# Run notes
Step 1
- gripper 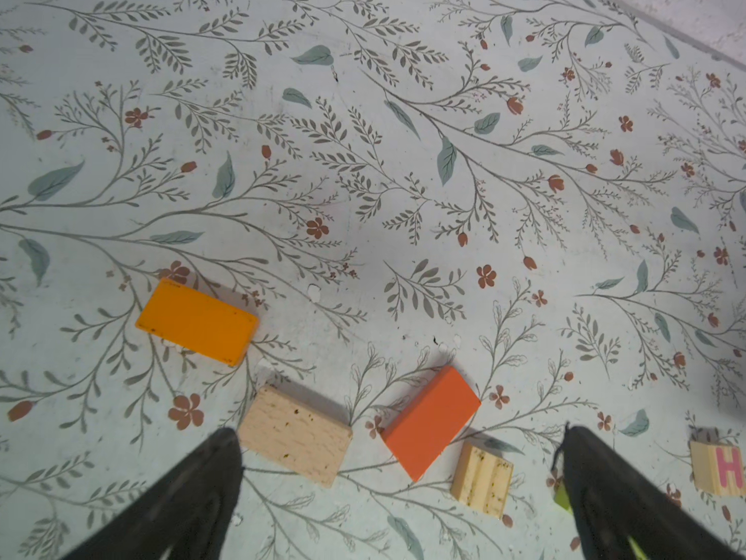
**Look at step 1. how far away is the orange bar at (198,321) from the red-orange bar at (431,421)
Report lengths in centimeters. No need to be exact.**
The red-orange bar at (431,421) and the orange bar at (198,321) sit about 15 centimeters from each other.

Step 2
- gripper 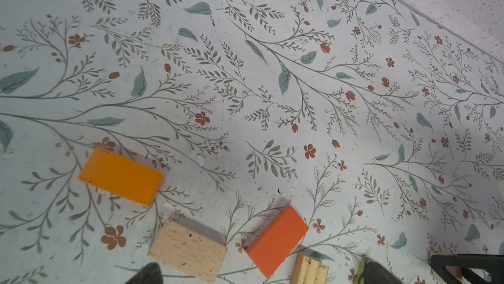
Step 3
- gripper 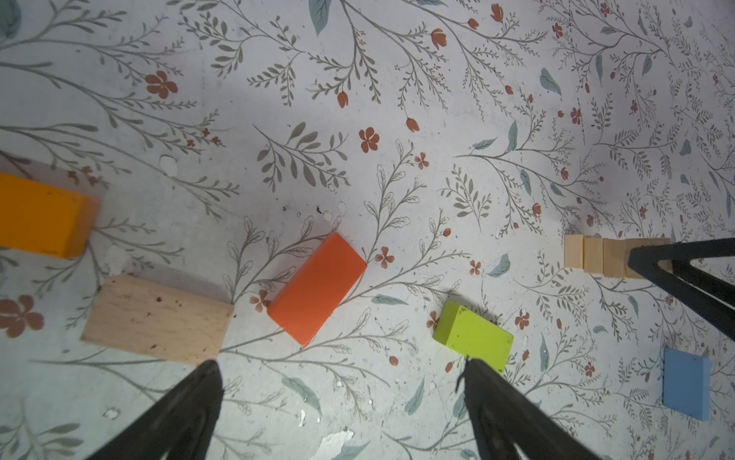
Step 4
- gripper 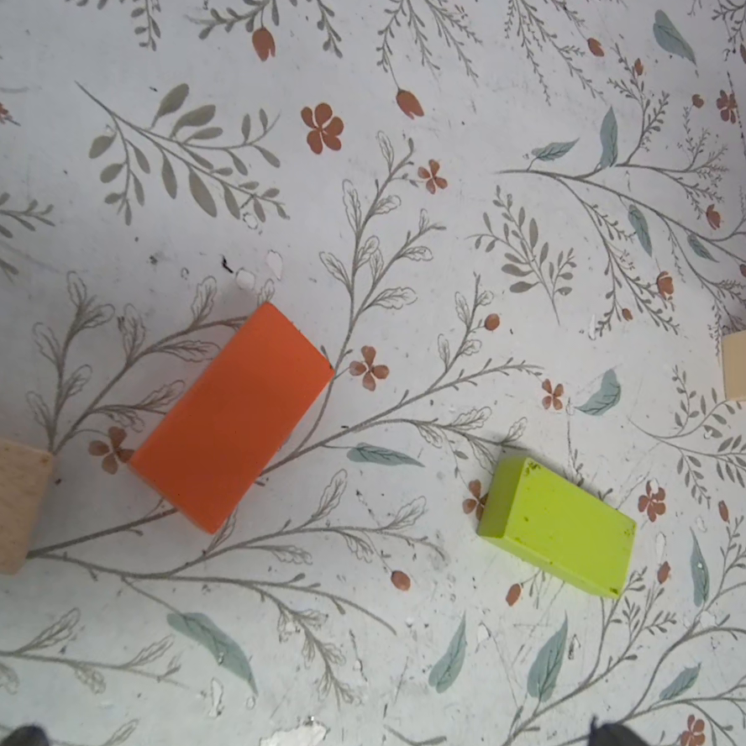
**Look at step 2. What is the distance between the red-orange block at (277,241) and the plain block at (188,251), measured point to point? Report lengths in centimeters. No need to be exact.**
Measured point to point, the red-orange block at (277,241) and the plain block at (188,251) are 8 centimeters apart.

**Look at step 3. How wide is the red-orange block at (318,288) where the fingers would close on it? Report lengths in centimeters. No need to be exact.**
The estimated width of the red-orange block at (318,288) is 3 centimeters.

